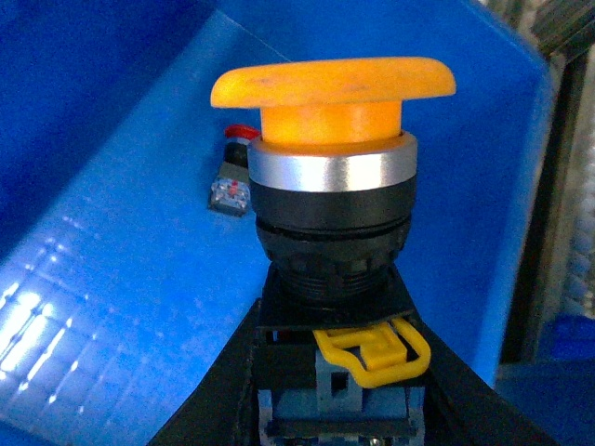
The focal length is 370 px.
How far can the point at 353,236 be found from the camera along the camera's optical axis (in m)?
0.07

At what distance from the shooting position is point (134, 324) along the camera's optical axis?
28.2 centimetres

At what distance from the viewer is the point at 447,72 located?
64 millimetres

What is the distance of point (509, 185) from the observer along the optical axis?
0.914 feet

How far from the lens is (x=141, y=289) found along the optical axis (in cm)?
29.2

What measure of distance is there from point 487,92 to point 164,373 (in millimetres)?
373

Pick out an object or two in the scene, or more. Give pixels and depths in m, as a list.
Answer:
- yellow button (333, 177): 0.062 m

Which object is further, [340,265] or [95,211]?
[95,211]

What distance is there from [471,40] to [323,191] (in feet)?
1.10

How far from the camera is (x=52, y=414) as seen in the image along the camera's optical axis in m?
0.25

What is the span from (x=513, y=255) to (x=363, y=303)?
224mm

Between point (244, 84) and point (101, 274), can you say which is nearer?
point (244, 84)

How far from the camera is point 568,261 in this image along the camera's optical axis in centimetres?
53.9

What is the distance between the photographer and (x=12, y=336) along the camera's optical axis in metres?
0.25

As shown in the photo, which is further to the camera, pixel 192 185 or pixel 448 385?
pixel 192 185

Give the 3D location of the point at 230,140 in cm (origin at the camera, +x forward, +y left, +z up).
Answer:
(34.0, 6.2, 8.0)

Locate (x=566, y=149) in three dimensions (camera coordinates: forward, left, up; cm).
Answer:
(60.7, -44.5, 13.0)

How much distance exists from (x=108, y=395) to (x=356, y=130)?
282mm
